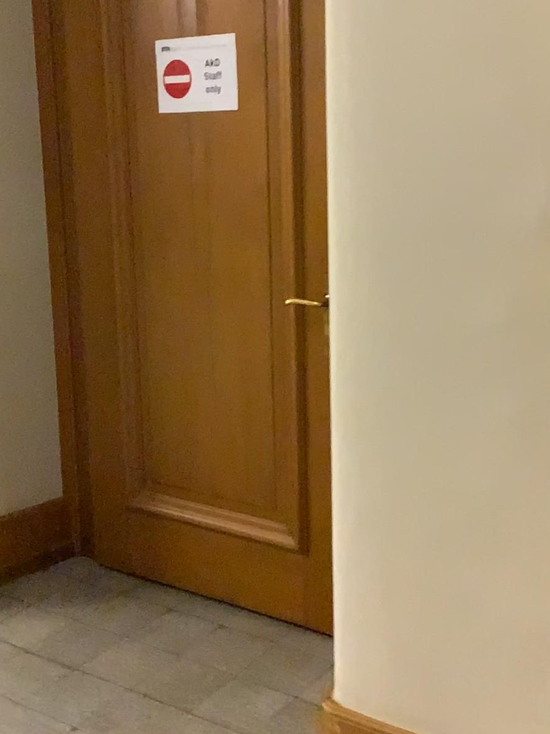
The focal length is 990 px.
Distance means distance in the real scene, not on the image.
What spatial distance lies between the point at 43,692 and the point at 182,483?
76 cm

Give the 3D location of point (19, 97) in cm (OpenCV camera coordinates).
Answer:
(-84, -88, 320)

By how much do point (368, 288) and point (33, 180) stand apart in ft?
5.61

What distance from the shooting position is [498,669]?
1.99 meters

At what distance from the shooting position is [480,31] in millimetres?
1732

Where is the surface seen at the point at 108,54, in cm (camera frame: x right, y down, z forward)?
(-51, -95, 297)

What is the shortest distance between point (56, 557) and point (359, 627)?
1.62 meters

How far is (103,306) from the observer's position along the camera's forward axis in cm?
320

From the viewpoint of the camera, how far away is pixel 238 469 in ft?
10.0

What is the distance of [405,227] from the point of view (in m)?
1.91

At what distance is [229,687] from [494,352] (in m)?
1.32

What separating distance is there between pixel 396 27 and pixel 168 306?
4.71ft

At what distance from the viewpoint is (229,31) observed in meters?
2.72

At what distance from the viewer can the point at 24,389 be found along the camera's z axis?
3.41 metres

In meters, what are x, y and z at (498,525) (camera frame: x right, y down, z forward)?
(0.43, 0.30, 1.93)

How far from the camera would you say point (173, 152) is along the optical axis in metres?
2.92

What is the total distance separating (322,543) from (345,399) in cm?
93

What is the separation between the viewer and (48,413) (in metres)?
3.48
